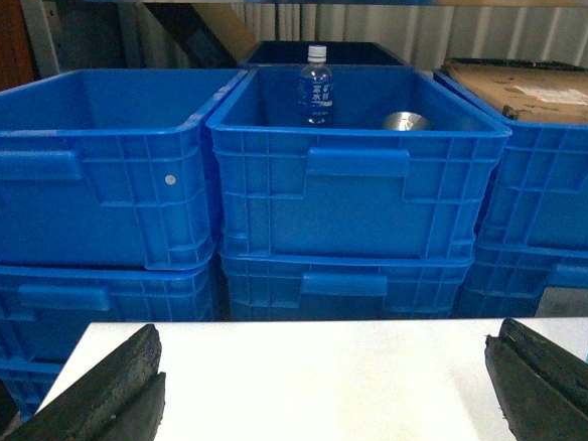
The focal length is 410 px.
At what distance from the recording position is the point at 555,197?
19.25 inches

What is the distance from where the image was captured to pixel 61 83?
675 mm

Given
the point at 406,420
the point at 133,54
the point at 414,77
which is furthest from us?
the point at 133,54

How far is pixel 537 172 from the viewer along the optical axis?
1.564ft

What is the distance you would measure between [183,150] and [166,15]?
3.122 ft

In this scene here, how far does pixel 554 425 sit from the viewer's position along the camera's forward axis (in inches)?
3.14

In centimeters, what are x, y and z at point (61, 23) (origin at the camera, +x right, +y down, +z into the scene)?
(-45.0, -38.3, 80.2)

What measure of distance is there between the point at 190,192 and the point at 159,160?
0.05 meters

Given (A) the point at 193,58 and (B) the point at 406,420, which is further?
(A) the point at 193,58

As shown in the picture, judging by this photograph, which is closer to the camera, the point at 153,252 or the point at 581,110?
the point at 153,252

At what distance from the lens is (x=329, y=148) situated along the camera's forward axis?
419 mm

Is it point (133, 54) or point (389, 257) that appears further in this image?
point (133, 54)

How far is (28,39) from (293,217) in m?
0.69

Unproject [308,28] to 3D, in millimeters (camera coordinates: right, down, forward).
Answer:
(63, -848, 1828)

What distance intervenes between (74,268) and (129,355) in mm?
453

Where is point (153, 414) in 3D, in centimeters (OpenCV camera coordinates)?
(-3.4, 4.7, 9.6)

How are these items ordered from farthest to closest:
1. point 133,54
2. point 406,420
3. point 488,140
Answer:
point 133,54
point 488,140
point 406,420

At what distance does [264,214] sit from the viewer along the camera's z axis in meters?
0.47

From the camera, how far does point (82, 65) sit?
911 millimetres

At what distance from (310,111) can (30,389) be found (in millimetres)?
619

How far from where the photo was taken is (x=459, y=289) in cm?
57.3

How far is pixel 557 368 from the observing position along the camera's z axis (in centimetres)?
7.8

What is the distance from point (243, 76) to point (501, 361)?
26.34 inches
